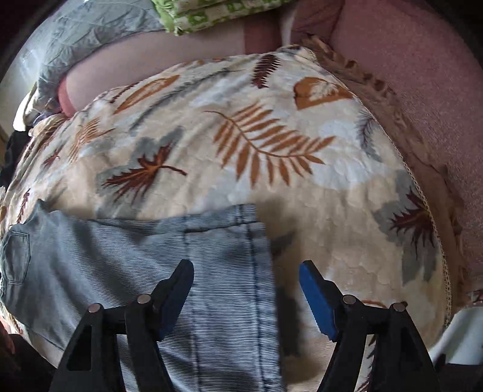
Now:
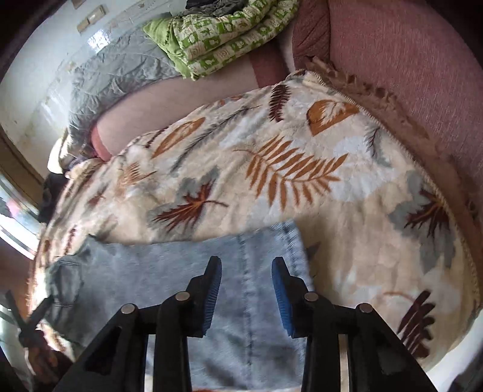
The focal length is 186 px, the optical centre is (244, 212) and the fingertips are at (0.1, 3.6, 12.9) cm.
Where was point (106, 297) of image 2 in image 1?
[51, 276]
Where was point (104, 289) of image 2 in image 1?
[50, 267]
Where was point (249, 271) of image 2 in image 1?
[202, 263]
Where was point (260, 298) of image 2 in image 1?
[212, 299]
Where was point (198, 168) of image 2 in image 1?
[160, 127]
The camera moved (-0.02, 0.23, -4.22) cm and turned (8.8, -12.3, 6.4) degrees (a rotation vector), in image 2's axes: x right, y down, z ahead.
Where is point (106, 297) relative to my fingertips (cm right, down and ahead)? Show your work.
Same point in image 1: (51, 276)
Lens distortion: too large to triangulate
Estimated depth ≈ 20.6 cm
Right of the camera ≈ -21.6 cm
Down from the camera ≈ 13.2 cm
Offset = (right, down, depth) − fingertips = (-21.6, 13.2, 20.6) − (0.1, 3.6, 12.9) = (-21.7, 9.6, 7.7) cm
Between the fingers? no
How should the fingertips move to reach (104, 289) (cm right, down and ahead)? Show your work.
Same point in image 1: (50, 267)
Lens distortion: too large to triangulate
Estimated depth ≈ 21.4 cm
Right of the camera ≈ -22.4 cm
Down from the camera ≈ 12.3 cm
Offset = (right, down, depth) − fingertips = (-22.4, 12.3, 21.4) − (0.1, 3.6, 12.9) = (-22.5, 8.7, 8.5) cm
Between the fingers? no
